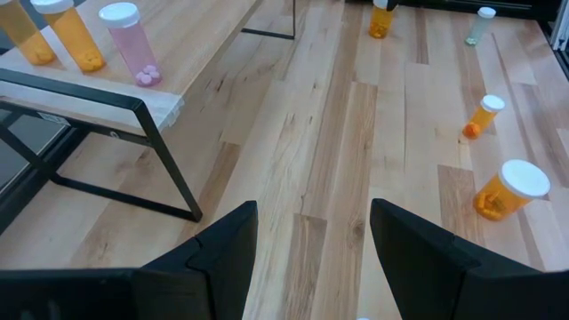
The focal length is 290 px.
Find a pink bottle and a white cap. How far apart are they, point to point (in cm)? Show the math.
Pink bottle: pixel (119, 14), depth ≈ 20.7 cm
White cap: pixel (524, 179), depth ≈ 29.6 cm
Offset across the image ≈ 38.9 cm
Depth offset = 29.6 - 20.7 = 8.9 cm
Straight-line distance = √(offset across the image² + depth offset²) = √(38.9² + 8.9²) = 39.9 cm
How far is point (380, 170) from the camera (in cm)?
38.3
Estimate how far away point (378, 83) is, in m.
0.488
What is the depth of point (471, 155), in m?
0.398
